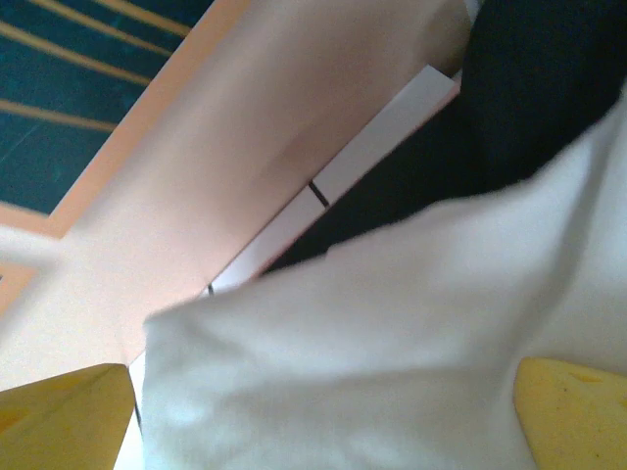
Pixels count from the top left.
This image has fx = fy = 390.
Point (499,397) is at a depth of 9.6 cm.
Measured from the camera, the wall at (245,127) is 19.0 cm away.
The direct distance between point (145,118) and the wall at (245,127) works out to 4.6 cm.
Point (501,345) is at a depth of 10.0 cm.
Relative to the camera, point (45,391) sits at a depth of 7.6 cm.
